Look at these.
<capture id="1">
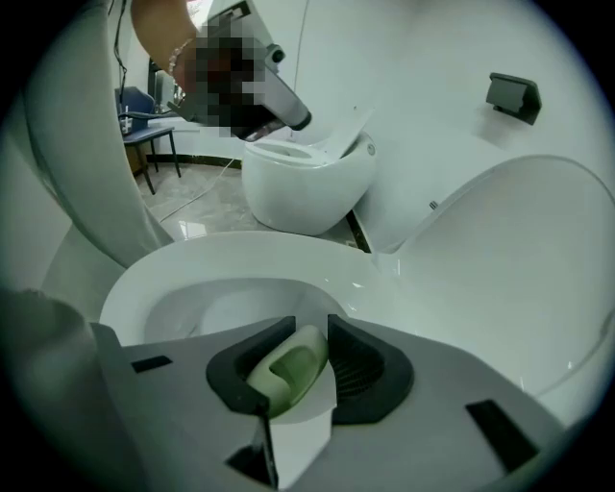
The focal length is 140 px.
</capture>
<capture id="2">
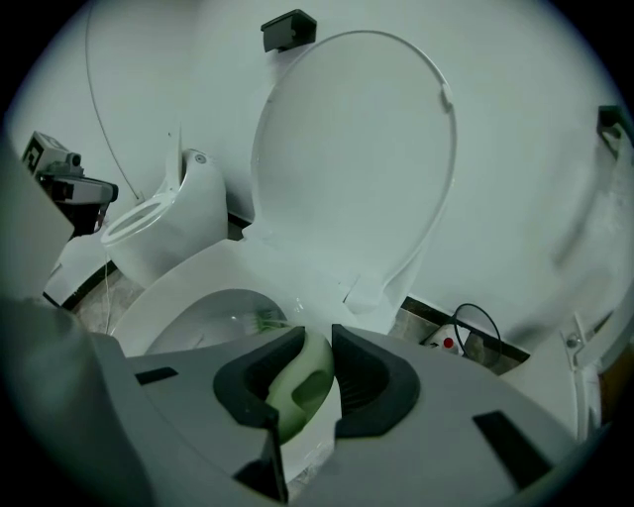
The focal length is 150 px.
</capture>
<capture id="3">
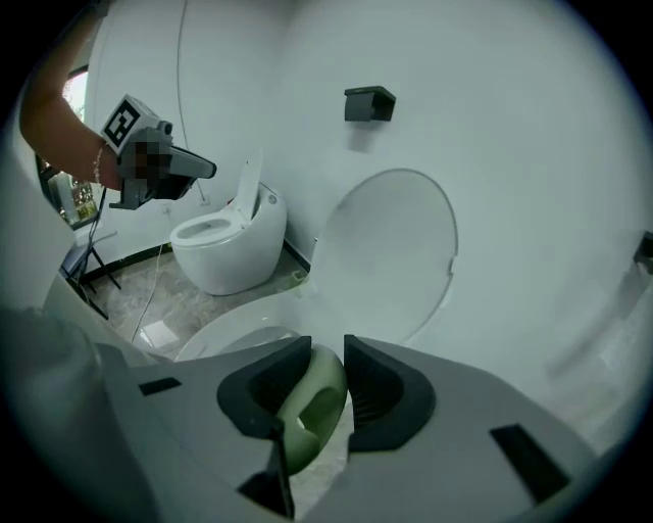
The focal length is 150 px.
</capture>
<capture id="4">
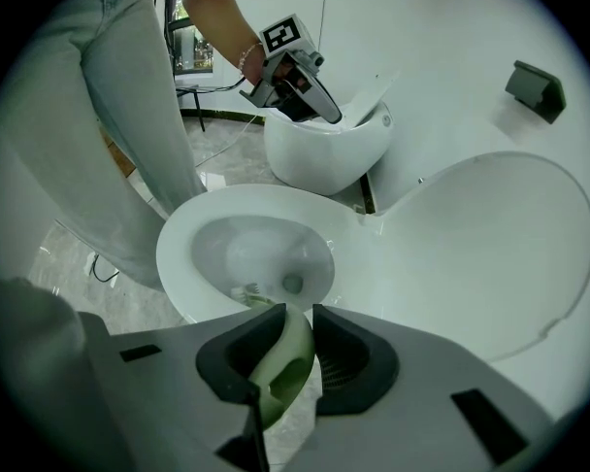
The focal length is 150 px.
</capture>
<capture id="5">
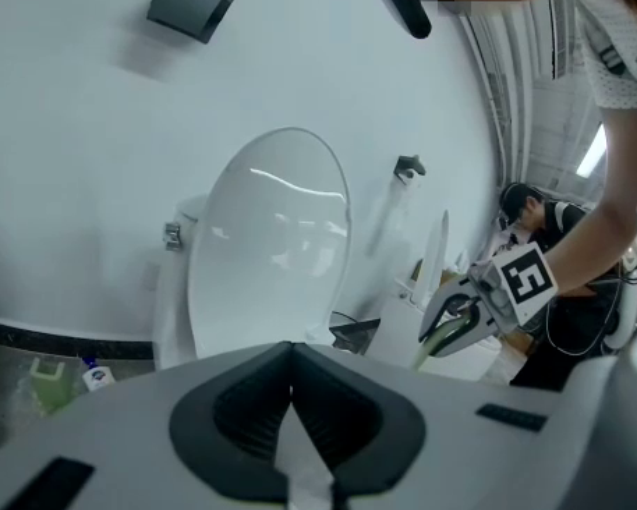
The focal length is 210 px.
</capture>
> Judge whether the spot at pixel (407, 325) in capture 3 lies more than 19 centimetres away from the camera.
yep
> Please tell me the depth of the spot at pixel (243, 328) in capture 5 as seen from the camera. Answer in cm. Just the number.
36.8
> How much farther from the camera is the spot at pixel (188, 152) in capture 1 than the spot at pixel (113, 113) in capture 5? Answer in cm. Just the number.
71.6
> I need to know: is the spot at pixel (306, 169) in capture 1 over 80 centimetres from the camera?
nope
